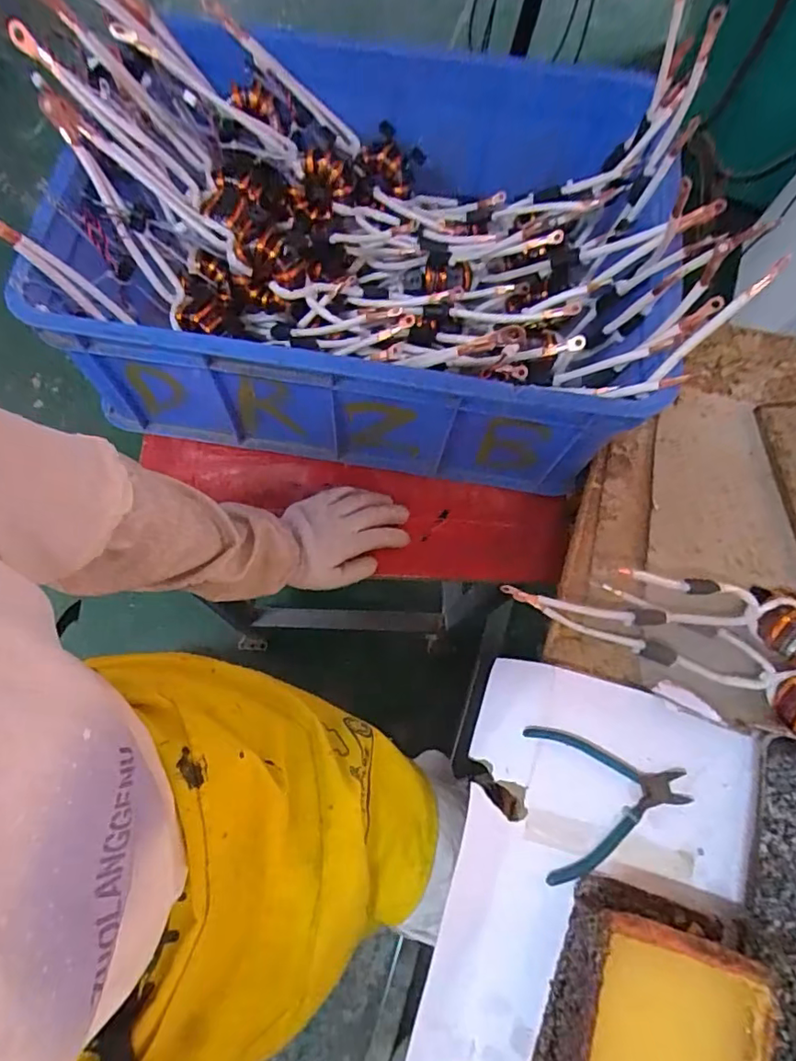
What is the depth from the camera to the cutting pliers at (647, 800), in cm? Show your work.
Edges: (523, 731), (690, 801)
Physical size parallel to the image plane ≈ 16.2 cm
Size in the image = sqrt((690 - 523)^2 + (801 - 731)^2) = 181 px
Focal length ≈ 550 px
Distance from the camera = focal length * physical size / size in the image = 550 * 16.2 / 181 = 49.2 cm
